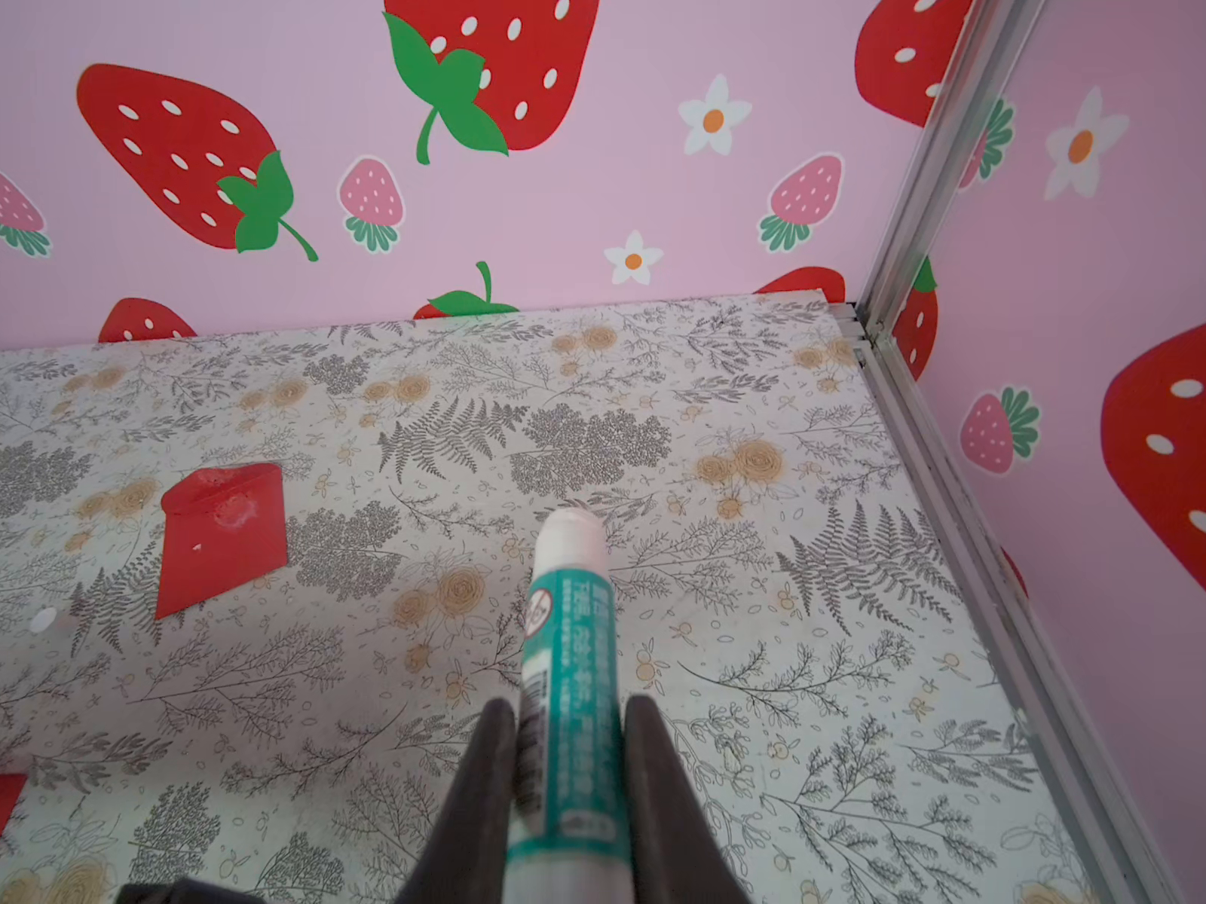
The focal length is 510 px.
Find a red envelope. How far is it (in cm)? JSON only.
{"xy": [225, 538], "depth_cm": 45.0}
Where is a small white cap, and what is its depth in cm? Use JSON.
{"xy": [572, 535], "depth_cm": 11.1}
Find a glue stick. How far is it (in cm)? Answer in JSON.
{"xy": [567, 861], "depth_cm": 6.9}
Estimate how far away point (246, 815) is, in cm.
31.8
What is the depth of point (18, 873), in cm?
31.3
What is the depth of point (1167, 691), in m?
0.296
